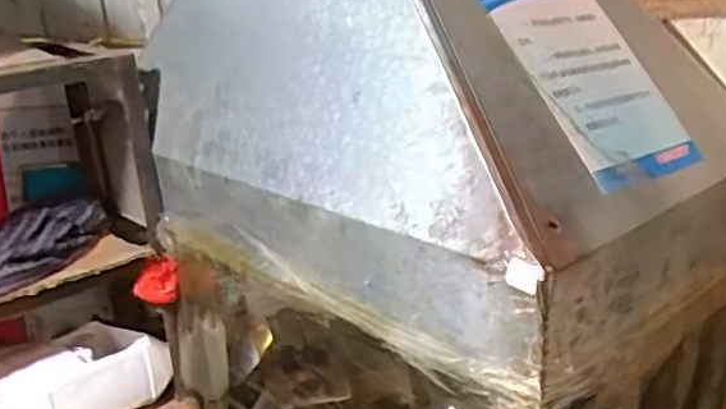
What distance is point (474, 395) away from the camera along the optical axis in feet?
2.338

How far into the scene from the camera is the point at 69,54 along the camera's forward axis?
1.061 m

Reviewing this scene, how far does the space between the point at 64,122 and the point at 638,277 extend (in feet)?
3.033

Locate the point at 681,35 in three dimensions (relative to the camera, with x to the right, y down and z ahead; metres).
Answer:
(0.451, -0.239, 0.995)

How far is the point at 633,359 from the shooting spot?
29.07 inches

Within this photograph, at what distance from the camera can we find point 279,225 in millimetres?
898

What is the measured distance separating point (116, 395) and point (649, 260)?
850 millimetres

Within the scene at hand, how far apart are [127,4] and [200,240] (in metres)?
0.445

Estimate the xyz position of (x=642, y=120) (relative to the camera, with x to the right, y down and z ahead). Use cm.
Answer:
(31.7, -9.5, 79.7)

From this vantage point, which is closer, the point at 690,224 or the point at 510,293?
the point at 510,293

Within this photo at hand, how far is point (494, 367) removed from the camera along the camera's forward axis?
678mm

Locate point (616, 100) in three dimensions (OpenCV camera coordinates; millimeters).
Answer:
(288, -118, 798)

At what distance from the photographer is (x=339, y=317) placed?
85.1 cm

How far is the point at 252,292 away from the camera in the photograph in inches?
40.54

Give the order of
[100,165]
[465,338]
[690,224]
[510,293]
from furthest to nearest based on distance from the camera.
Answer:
[100,165] → [690,224] → [465,338] → [510,293]

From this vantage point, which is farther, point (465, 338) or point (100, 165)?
point (100, 165)

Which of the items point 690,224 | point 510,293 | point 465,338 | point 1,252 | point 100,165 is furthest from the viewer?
point 100,165

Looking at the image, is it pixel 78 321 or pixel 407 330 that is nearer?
pixel 407 330

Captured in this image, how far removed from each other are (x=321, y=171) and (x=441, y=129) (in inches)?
6.85

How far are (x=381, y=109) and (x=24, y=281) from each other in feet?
1.884

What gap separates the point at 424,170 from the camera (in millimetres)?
711

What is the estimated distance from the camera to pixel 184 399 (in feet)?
4.031

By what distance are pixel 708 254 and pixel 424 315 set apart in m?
0.381
